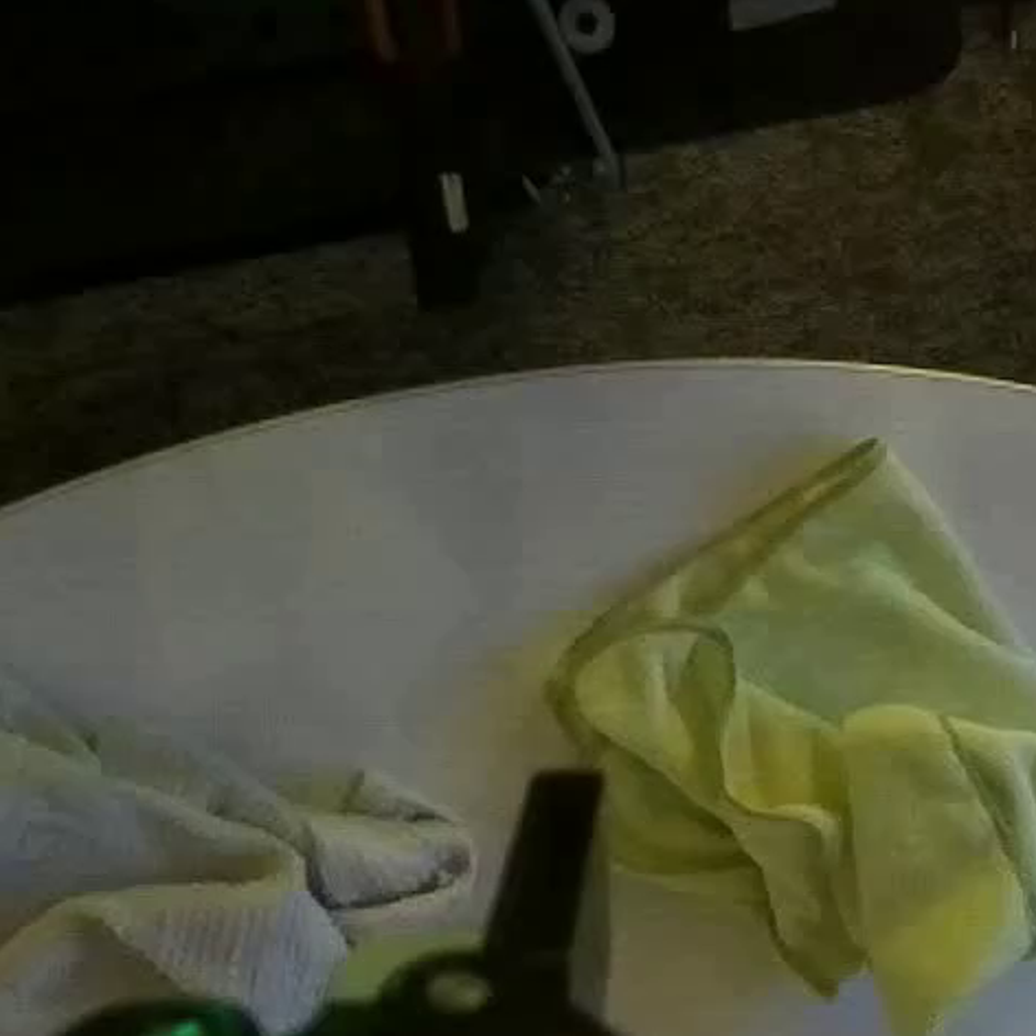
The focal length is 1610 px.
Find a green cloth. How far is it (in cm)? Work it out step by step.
Pixel: (865, 749)
Edges: (671, 562), (1010, 968)
Span in pixels = √((1010 - 671)² + (968 - 562)²) = 529 px
Actual span ≈ 19.3 cm
Depth = focal length · actual span / span in pixels = 1610 · 19.3 / 529 = 58.7 cm
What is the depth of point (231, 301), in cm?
126.5
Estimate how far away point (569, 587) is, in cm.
60.1
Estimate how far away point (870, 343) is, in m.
1.38
